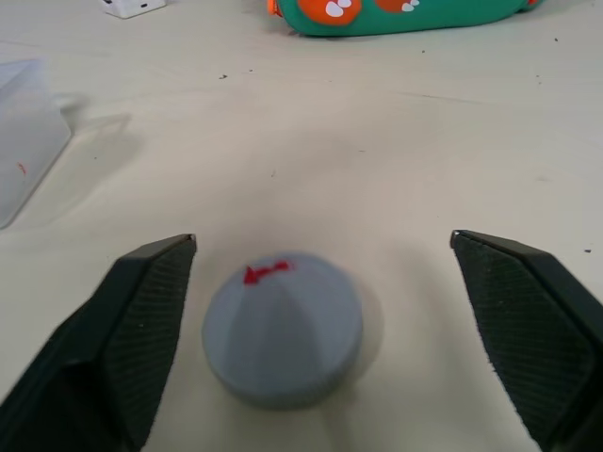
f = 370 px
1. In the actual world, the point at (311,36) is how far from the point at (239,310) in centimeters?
31.1
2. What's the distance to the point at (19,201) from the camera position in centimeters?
20.0
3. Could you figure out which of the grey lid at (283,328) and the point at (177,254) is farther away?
grey lid at (283,328)
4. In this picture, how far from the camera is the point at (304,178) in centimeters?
18.8
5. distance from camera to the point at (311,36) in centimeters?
34.8
